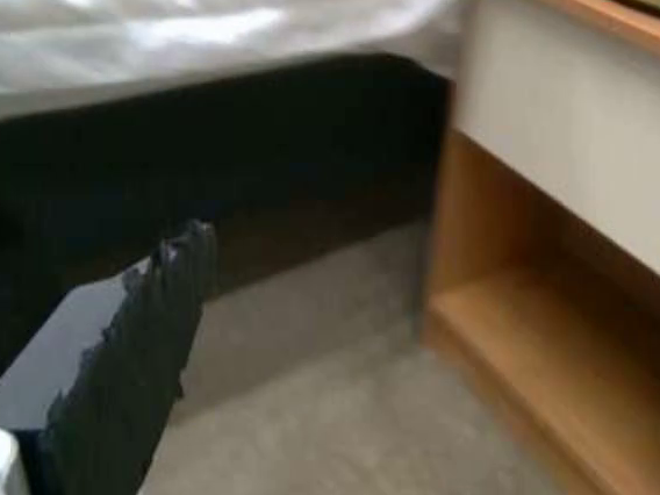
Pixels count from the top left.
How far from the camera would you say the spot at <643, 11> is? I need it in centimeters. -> 50.0 cm
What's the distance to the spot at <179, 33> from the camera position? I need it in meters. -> 0.514 m
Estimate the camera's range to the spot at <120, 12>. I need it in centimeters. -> 48.6 cm
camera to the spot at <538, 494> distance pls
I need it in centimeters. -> 66.9 cm
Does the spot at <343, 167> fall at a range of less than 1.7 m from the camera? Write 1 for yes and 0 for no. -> 1
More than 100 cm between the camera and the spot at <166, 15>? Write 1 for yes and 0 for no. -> 0
